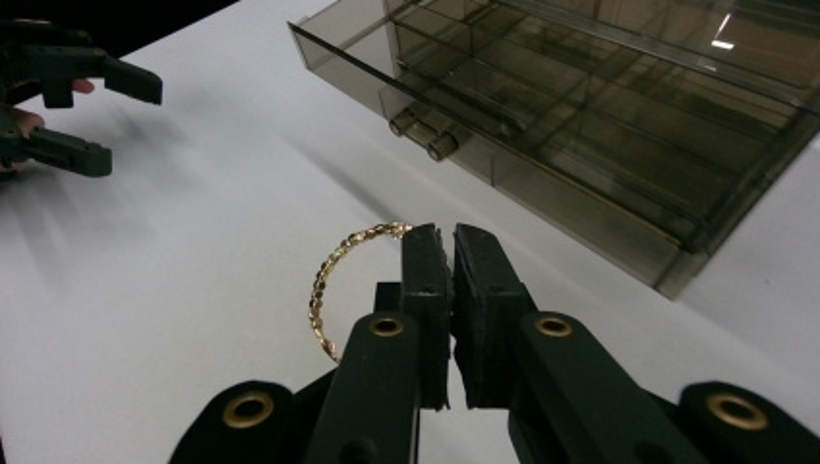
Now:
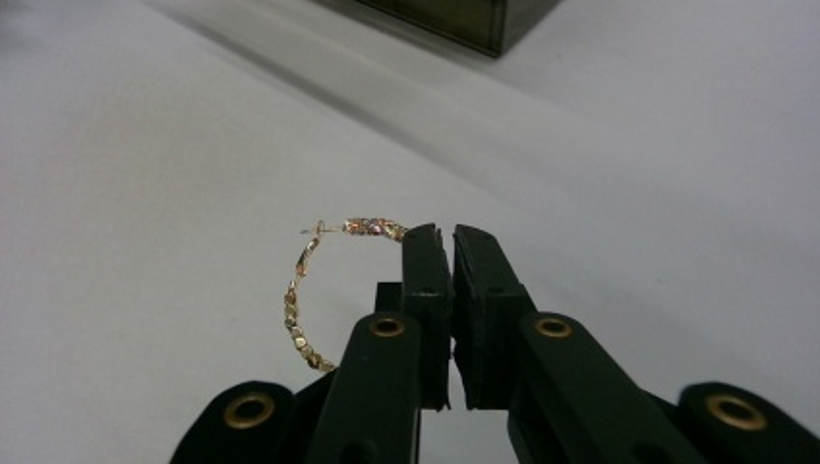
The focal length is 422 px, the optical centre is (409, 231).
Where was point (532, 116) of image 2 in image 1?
[744, 371]
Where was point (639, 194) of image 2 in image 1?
out of view
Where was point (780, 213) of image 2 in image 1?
out of view
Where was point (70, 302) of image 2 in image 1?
out of view
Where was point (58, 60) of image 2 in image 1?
[216, 208]
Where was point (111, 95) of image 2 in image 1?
[264, 261]
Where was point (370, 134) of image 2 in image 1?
hidden
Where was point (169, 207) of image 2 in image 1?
hidden
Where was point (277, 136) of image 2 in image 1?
hidden
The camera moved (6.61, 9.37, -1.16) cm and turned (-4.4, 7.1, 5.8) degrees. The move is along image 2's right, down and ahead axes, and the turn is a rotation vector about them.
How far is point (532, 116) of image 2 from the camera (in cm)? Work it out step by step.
In image 1: (744, 371)
Lens distortion: small
Without the rotation = (744, 371) rotated by (4.4, -7.1, -5.8) degrees = (670, 298)
Shift in y = 298 - 116 = 182 px
Pixels from centre = 298 - 231 = 67 px
Depth = (focal length · move down - pixels from centre · move ahead) / shift = (422 · 9.37 - 67 · (-1.16)) / 182 = (3954.14 - (-77.72)) / 182 = 4031.86 / 182 = 22.2 cm
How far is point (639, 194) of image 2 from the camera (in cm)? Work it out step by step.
In image 1: out of view, so can't triangulate
Estimated depth ≈ 19.0 cm
